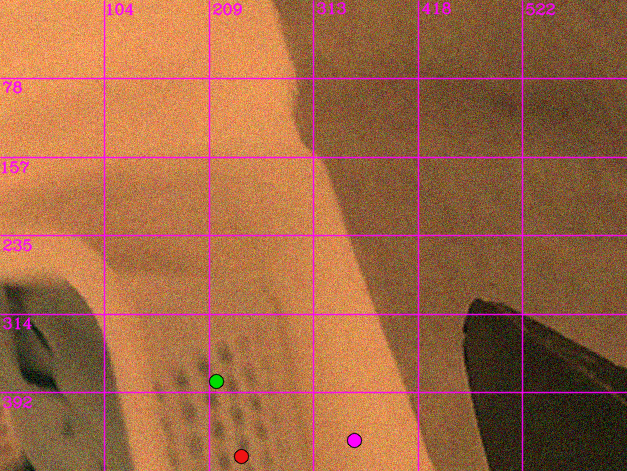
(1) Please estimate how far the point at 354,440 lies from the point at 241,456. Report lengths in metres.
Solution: 0.053 m
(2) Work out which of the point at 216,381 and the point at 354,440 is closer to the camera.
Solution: The point at 216,381
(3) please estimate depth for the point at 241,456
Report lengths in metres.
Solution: 0.298 m
